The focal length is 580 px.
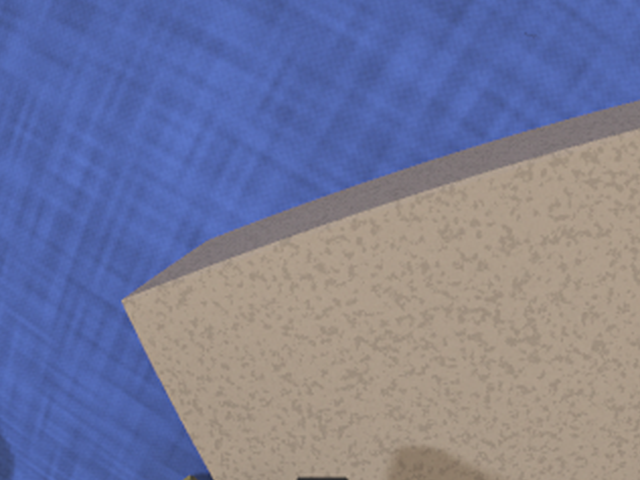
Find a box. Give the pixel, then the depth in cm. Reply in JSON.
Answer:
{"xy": [562, 361], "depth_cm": 9.4}

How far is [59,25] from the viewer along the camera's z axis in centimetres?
14.9

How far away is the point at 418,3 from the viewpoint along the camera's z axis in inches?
5.14

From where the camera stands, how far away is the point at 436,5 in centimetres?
13.0

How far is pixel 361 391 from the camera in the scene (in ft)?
0.34

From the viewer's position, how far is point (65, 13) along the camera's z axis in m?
0.15

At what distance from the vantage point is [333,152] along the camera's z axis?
0.14 metres

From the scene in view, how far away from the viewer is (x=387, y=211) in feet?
0.31

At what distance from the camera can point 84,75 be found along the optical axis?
0.496ft
